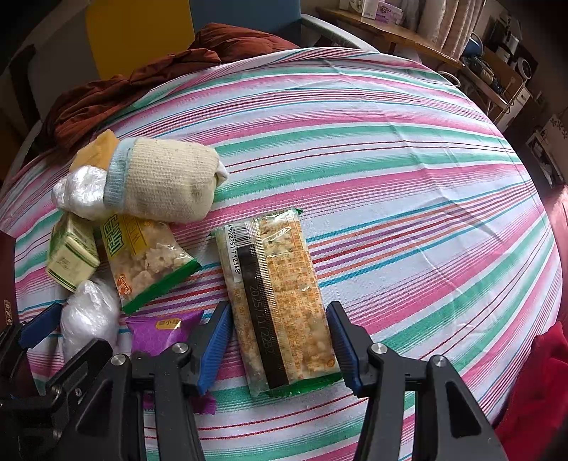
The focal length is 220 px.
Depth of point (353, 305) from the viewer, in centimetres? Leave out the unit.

12.6

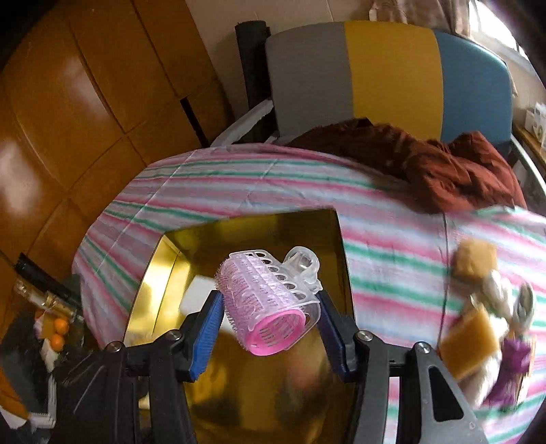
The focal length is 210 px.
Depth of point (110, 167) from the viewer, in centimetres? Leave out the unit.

69.9

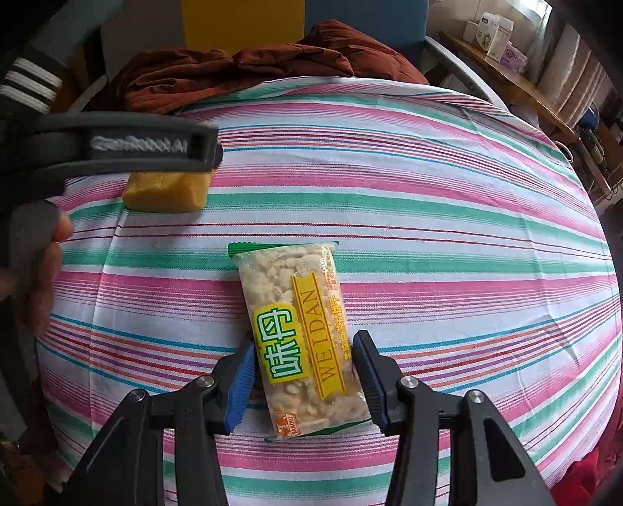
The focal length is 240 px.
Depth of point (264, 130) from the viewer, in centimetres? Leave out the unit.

17.9

